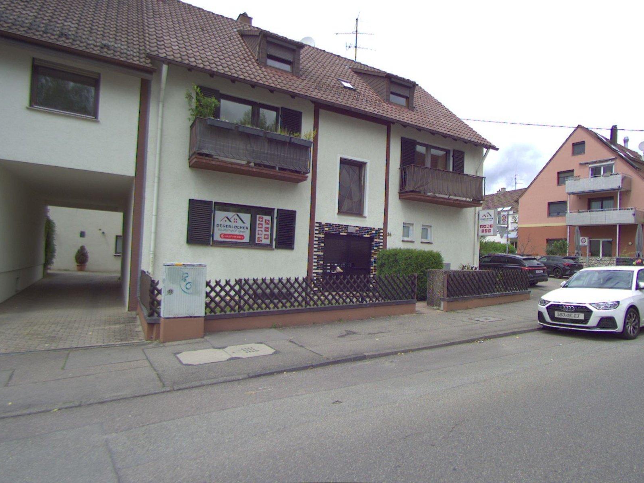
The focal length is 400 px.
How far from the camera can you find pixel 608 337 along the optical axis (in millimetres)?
7514

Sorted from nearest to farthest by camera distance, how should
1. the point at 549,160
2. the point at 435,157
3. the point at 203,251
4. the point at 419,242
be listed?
the point at 203,251 < the point at 419,242 < the point at 435,157 < the point at 549,160

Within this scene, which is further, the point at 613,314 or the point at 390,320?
the point at 390,320

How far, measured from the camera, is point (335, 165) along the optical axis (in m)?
14.0

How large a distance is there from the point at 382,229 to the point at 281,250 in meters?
4.16

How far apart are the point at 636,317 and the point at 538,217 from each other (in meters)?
34.3

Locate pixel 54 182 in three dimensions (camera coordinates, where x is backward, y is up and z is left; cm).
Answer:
(-1332, 185, 877)

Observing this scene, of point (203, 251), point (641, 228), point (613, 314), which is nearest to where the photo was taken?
point (613, 314)

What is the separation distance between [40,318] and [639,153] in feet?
160

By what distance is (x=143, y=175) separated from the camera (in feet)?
36.6

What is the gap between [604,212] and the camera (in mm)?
32705

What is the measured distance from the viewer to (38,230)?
17.2 m

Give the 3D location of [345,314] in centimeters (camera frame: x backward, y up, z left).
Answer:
(-973, -174, -60)

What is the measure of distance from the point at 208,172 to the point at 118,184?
135 inches

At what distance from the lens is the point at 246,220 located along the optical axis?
12.6 metres

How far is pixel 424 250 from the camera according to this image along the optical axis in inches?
527

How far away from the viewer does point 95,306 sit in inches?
439

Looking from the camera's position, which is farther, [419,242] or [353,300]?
[419,242]

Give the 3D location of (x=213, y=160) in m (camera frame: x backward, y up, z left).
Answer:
(-11.13, 2.16, 3.00)

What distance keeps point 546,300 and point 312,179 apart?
8.00 meters

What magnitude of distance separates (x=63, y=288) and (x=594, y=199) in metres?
39.9

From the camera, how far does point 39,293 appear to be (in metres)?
13.2

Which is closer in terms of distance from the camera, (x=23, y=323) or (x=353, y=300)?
(x=23, y=323)
